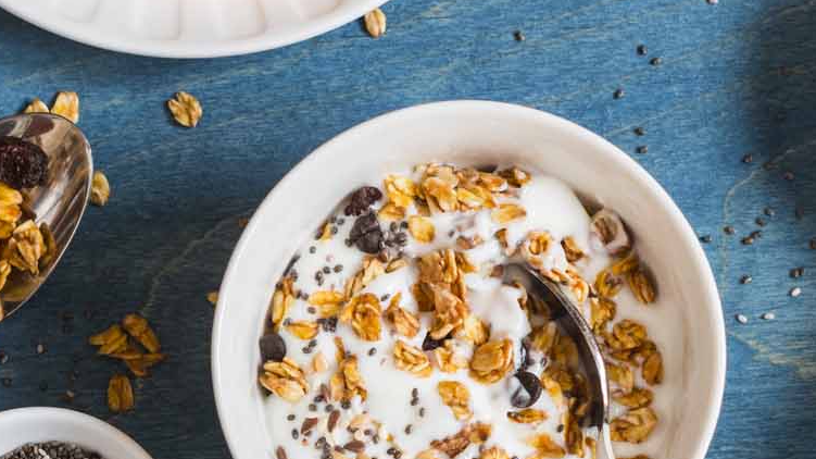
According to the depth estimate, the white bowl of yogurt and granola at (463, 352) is 53 centimetres from the camera.
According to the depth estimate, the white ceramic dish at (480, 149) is 54 centimetres from the camera.
